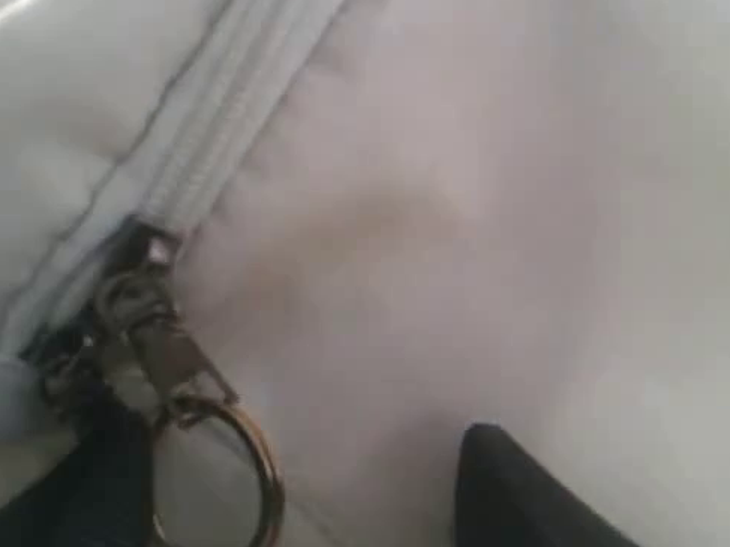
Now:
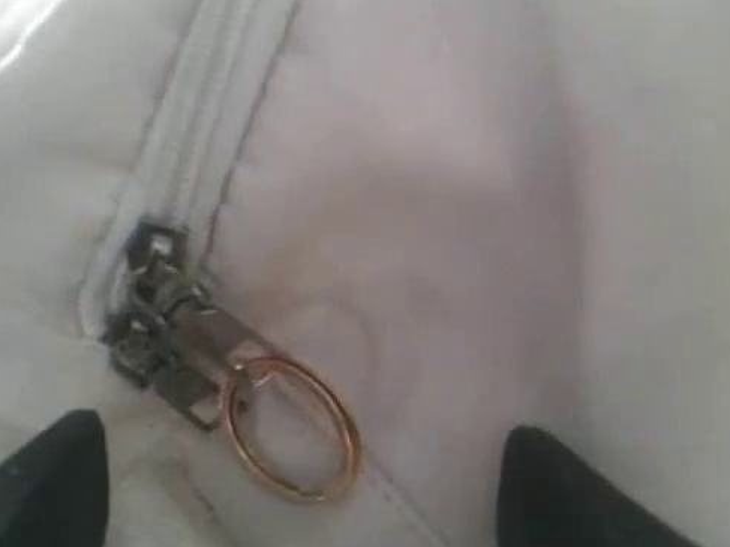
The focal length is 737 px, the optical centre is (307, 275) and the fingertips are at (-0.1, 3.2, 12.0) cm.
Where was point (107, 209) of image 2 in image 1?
[81, 201]
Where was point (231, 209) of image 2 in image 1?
[222, 218]
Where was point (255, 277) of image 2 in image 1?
[230, 297]
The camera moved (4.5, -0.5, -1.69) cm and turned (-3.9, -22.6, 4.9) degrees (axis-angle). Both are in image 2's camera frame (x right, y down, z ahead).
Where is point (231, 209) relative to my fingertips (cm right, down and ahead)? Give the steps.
Same point in image 1: (222, 218)
Lens distortion: small
With the camera's turn undone = (222, 218) rotated by (3.9, 22.6, -4.9) degrees = (512, 159)
Parallax in x = 512 - 231 = 281 px
Pixels from centre = 512 - 307 = 205 px
Depth = (focal length · move right - pixels from centre · move ahead) / parallax = (737 · 4.5 - 205 · (-1.69)) / 281 = (3316.5 - (-346.45)) / 281 = 3662.95 / 281 = 13.0 cm
Right of the camera = (x - centre x) · depth / focal length = (231 - 307) · 13.0 / 737 = -1.3 cm
Down from the camera = (y - centre y) · depth / focal length = (209 - 275) · 13.0 / 737 = -1.2 cm
Offset = (right, down, depth) - fingertips = (-1.3, -1.2, 13.0) - (-0.1, 3.2, 12.0) = (-1.2, -4.4, 1.0) cm
Between the fingers? no
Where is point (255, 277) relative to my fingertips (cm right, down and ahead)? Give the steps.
Same point in image 1: (230, 297)
Lens distortion: small
With the camera's turn undone = (230, 297) rotated by (3.9, 22.6, -4.9) degrees = (527, 240)
Parallax in x = 527 - 255 = 272 px
Pixels from centre = 527 - 307 = 220 px
Depth = (focal length · move right - pixels from centre · move ahead) / parallax = (737 · 4.5 - 220 · (-1.69)) / 272 = (3316.5 - (-371.8)) / 272 = 3688.3 / 272 = 13.6 cm
Right of the camera = (x - centre x) · depth / focal length = (255 - 307) · 13.6 / 737 = -1.0 cm
Down from the camera = (y - centre y) · depth / focal length = (277 - 275) · 13.6 / 737 = 0.0 cm
Offset = (right, down, depth) - fingertips = (-1.0, 0.0, 13.6) - (-0.1, 3.2, 12.0) = (-0.9, -3.2, 1.6) cm
Between the fingers? no
